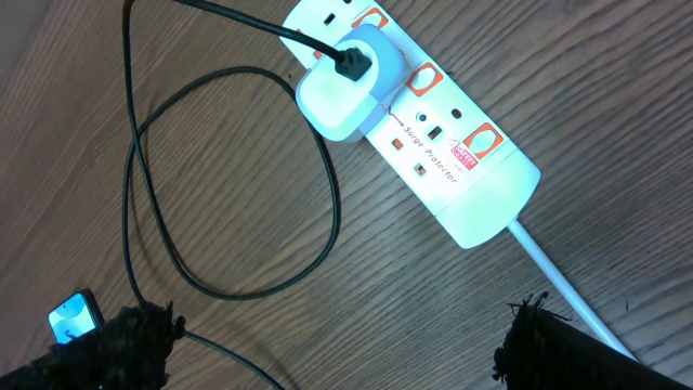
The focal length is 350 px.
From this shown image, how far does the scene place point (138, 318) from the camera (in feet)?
0.263

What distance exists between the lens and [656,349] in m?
0.209

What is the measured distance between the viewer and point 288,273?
0.296 meters

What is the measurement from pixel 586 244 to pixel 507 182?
6.7cm

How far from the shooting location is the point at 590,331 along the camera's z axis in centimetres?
22.0

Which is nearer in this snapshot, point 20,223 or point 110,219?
point 110,219

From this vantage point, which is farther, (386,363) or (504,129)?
(386,363)

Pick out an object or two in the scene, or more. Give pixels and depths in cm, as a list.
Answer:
- white socket [474,188]: 21.6 cm

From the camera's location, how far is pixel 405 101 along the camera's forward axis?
0.226 meters

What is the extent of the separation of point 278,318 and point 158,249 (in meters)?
0.145

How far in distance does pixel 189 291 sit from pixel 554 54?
0.355m

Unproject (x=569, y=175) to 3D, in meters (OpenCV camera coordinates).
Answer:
(0.142, -0.011, 0.220)

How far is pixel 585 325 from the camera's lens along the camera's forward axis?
22.1 centimetres

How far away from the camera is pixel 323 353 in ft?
0.948

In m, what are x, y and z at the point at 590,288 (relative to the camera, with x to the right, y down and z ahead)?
(0.155, 0.060, 0.219)

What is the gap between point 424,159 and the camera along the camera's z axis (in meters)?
0.226

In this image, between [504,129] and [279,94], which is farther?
[279,94]

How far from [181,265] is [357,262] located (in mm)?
180
